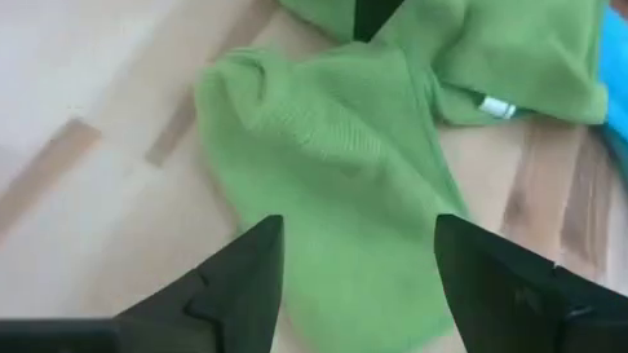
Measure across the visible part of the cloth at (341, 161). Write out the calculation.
Physical size ≈ 14.6 cm
Edge pixels: (293, 64), (430, 338)
Size in pixels = √((430 − 293)² + (338 − 64)²) = 306 px
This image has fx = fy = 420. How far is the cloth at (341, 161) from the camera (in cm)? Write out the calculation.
Depth = focal length × physical size ÷ size in pixels = 420 × 14.6 ÷ 306 = 20.0 cm
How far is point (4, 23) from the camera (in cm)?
18.8
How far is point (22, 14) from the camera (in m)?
0.192
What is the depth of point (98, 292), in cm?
16.9
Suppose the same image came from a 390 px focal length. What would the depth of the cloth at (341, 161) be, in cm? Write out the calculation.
Depth = focal length × physical size ÷ size in pixels = 390 × 14.6 ÷ 306 = 18.6 cm
